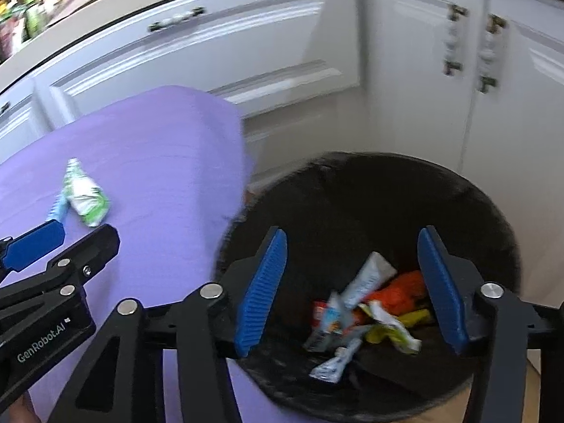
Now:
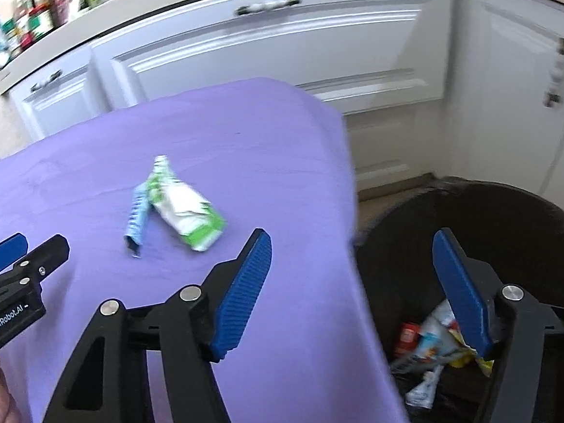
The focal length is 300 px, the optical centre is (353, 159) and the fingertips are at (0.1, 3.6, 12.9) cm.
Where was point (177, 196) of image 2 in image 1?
[78, 186]
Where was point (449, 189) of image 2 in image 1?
[330, 164]
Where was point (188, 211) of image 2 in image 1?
[83, 195]
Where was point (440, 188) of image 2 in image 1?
[319, 164]
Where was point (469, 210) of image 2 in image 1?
[357, 183]
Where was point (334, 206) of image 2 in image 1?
[194, 182]
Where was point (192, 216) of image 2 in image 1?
[87, 200]
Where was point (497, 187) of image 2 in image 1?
[381, 157]
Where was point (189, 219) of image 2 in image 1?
[86, 202]
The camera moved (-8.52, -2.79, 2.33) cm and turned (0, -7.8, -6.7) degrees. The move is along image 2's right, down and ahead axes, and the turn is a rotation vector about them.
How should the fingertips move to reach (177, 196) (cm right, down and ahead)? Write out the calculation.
In image 1: (78, 186)
Lens distortion: too large to triangulate
Depth ≈ 17.3 cm
Right of the camera ≈ -11.6 cm
Down from the camera ≈ 2.5 cm
From the fingertips = (right, down, depth) − fingertips = (-11.6, 2.5, 17.3) − (0.1, 3.6, 12.9) = (-11.7, -1.1, 4.4) cm
Would closing now pinch that exact spot? no
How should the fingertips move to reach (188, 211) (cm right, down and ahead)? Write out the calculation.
In image 1: (83, 195)
Lens distortion: too large to triangulate
Depth ≈ 16.6 cm
Right of the camera ≈ -10.4 cm
Down from the camera ≈ 3.3 cm
From the fingertips = (right, down, depth) − fingertips = (-10.4, 3.3, 16.6) − (0.1, 3.6, 12.9) = (-10.5, -0.3, 3.7) cm
Would closing now pinch that exact spot? no
